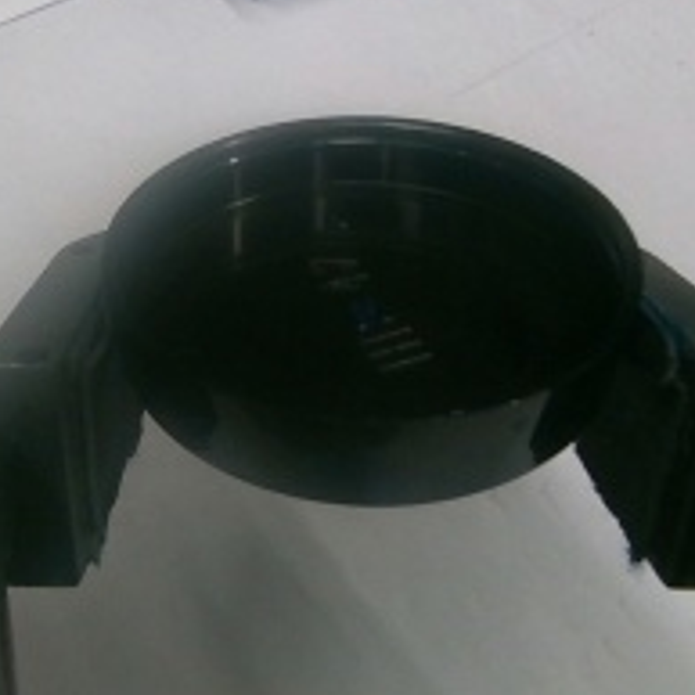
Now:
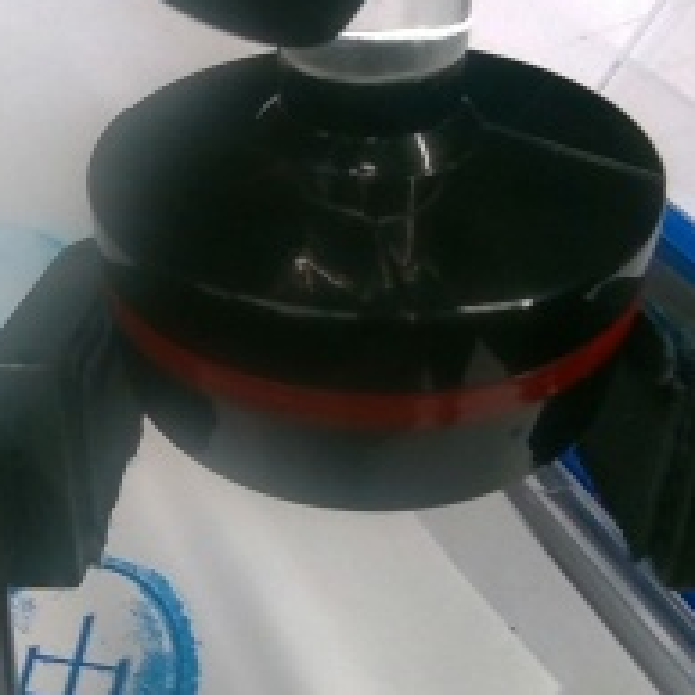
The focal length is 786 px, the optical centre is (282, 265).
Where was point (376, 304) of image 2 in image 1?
moved
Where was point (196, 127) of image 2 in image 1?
moved
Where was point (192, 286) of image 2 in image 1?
moved
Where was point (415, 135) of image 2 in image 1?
moved
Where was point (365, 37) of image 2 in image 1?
out of view
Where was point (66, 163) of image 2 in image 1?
out of view
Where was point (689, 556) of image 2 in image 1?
on the gripper
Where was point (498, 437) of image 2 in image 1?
on the gripper
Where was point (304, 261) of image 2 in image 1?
moved
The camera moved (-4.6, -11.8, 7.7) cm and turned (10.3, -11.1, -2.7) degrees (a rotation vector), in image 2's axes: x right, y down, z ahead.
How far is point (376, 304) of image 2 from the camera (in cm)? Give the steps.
In image 1: it moved, so can't triangulate
Depth ≈ 5.7 cm
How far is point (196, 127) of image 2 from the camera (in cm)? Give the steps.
In image 1: it moved, so can't triangulate
Depth ≈ 7.2 cm
